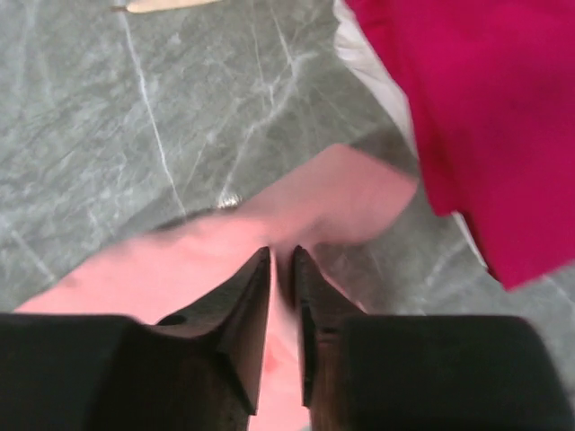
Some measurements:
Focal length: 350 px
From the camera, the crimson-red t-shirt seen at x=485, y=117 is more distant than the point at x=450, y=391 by 16.2 cm.
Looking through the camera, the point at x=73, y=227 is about 29.4 cm away.
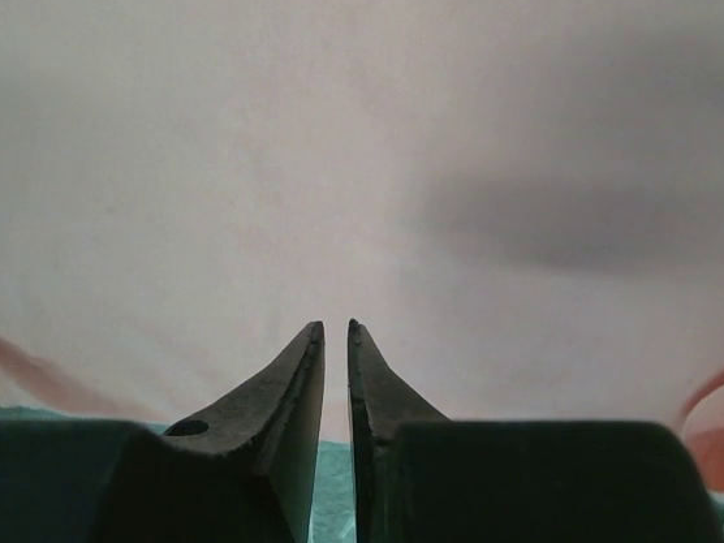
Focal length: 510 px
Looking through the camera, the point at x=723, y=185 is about 18.3 cm away.
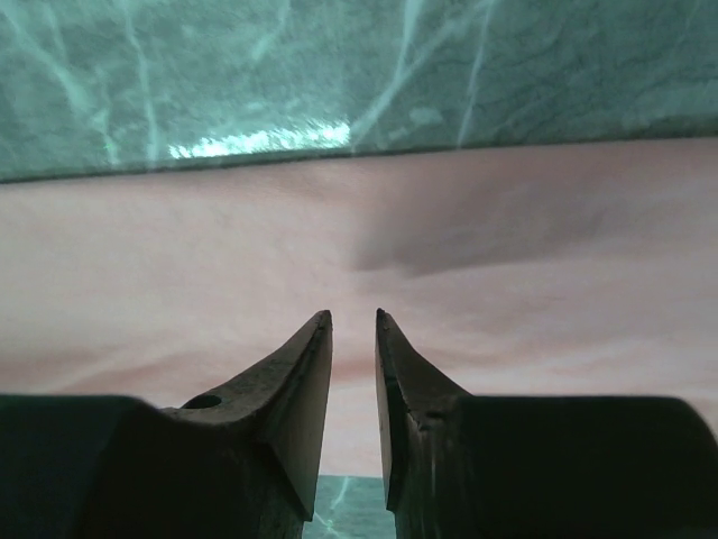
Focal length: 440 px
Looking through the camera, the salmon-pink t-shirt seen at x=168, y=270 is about 18.4 cm away.
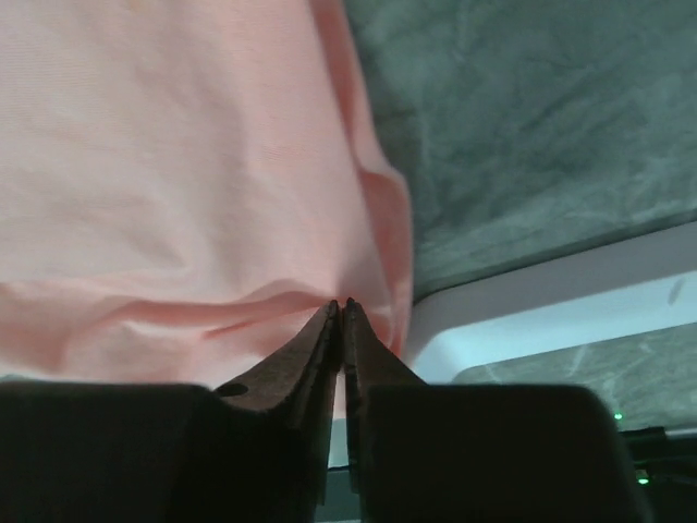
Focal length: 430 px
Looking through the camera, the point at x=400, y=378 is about 8.3 cm away.
